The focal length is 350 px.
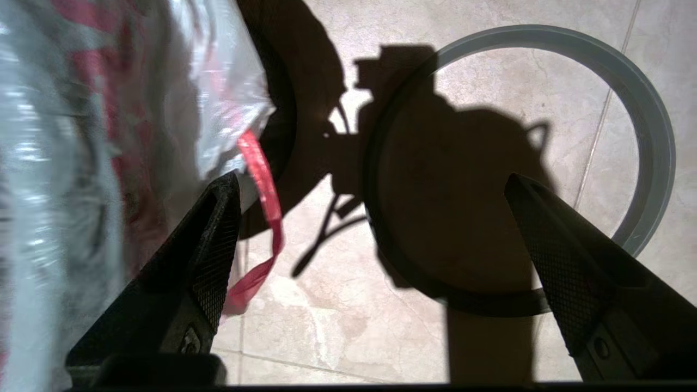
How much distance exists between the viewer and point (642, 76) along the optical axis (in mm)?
274

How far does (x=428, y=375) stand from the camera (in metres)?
0.379

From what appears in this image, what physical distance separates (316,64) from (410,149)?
114mm

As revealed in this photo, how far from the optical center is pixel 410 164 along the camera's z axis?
325 mm

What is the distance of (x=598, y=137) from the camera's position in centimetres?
30.1

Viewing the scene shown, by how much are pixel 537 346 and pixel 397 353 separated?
14.3 centimetres

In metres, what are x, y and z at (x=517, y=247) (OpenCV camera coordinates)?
(0.160, 0.048, 0.333)

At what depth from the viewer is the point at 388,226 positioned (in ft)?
1.124

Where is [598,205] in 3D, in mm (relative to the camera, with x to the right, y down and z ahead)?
(226, 7, 315)

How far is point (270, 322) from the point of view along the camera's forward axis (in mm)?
387

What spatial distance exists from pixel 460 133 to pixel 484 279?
14.5 centimetres

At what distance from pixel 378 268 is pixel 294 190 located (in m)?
0.115

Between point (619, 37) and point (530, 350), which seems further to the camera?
point (530, 350)

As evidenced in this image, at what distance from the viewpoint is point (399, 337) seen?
37.2cm

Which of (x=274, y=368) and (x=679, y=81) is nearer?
(x=679, y=81)

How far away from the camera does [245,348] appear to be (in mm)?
401

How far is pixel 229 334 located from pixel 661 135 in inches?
18.14

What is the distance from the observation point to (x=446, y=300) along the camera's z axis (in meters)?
0.346

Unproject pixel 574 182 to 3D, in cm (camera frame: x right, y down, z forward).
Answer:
(20.2, -1.3, 31.3)

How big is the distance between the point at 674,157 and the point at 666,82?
62 mm

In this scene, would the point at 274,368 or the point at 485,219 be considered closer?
the point at 485,219
